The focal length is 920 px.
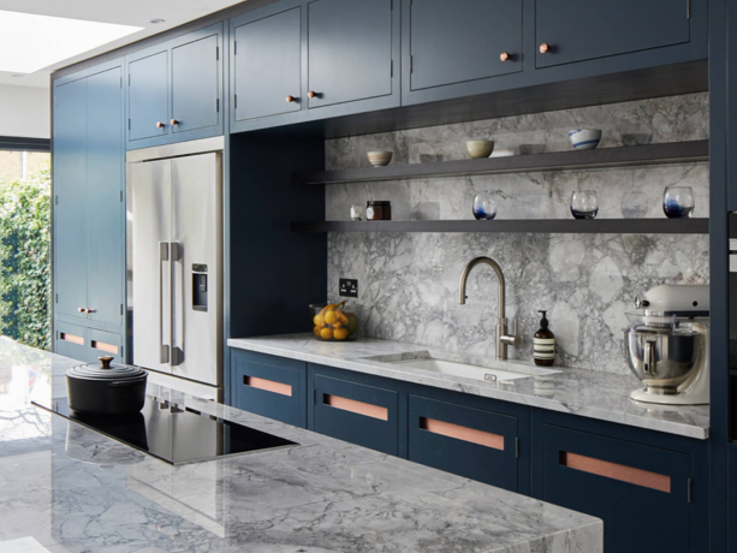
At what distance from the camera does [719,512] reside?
99.1 inches

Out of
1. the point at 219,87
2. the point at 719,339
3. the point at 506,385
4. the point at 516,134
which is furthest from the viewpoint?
the point at 219,87

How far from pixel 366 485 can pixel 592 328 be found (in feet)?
6.65

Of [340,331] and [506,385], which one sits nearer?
[506,385]

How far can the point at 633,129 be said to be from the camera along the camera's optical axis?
3.50 metres

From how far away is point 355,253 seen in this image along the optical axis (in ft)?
15.9

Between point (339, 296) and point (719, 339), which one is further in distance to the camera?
point (339, 296)

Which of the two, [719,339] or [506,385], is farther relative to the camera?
[506,385]

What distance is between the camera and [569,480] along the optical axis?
2933 mm

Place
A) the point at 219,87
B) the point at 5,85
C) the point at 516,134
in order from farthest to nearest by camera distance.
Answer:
the point at 5,85, the point at 219,87, the point at 516,134

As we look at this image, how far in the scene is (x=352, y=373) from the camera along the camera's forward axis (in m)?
3.87

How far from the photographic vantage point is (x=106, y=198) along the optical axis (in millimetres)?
5695

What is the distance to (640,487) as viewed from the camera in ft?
8.98

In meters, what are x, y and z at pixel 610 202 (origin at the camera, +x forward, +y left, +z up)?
(3.60, -0.91, 0.27)

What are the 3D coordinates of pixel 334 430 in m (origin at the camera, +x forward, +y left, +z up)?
(3.93, 0.15, -0.66)

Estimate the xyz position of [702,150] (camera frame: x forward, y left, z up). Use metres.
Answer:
(2.90, -1.00, 0.37)

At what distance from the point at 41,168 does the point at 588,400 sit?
5611mm

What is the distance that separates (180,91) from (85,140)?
4.12ft

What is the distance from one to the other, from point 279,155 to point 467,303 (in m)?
1.33

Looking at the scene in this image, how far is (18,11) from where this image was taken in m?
4.57

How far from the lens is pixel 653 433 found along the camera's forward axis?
2.70 metres

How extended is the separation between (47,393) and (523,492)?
158 cm

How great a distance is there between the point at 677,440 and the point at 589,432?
302 mm
